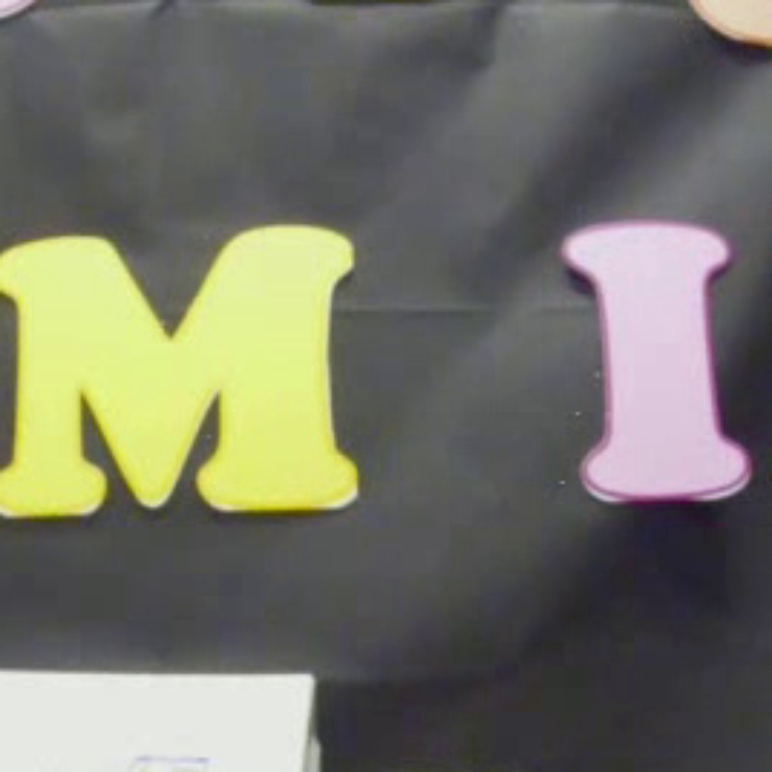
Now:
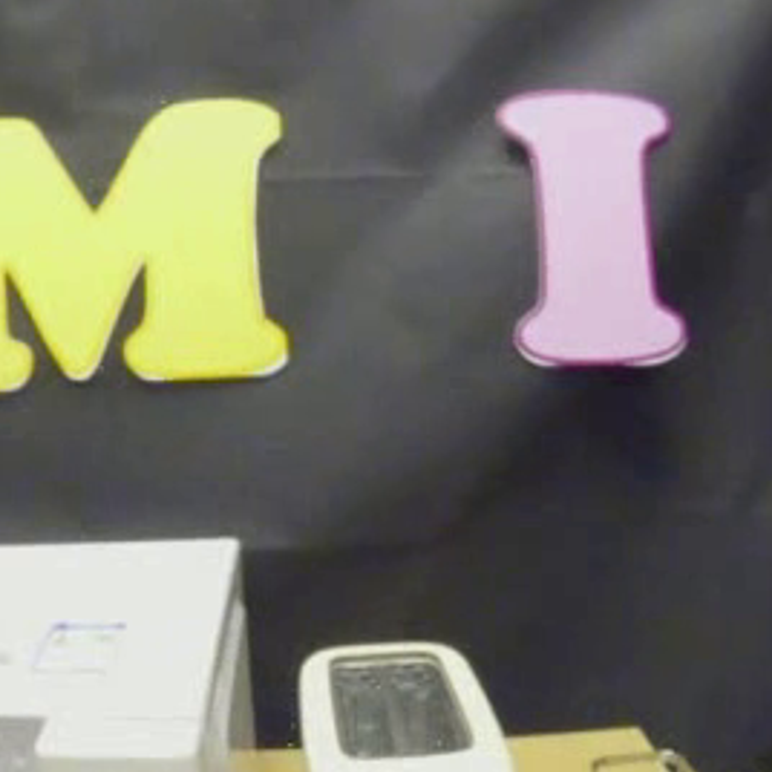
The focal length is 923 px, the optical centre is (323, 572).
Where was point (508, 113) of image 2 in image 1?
[573, 245]
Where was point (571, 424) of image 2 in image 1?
[638, 558]
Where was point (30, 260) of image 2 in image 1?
[105, 384]
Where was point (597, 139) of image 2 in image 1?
[661, 270]
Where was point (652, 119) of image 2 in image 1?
[714, 249]
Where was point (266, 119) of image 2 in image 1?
[338, 247]
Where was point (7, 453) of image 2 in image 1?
[79, 576]
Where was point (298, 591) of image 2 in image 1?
[369, 725]
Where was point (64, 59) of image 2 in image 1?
[141, 177]
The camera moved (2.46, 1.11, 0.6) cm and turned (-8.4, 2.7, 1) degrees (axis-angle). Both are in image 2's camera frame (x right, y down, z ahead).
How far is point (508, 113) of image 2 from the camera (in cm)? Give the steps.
Same point in image 1: (573, 245)
Lens distortion: too large to triangulate
Depth ≈ 75.9 cm
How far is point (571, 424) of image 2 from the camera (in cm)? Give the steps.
Same point in image 1: (638, 558)
Lens distortion: too large to triangulate
Depth ≈ 86.4 cm
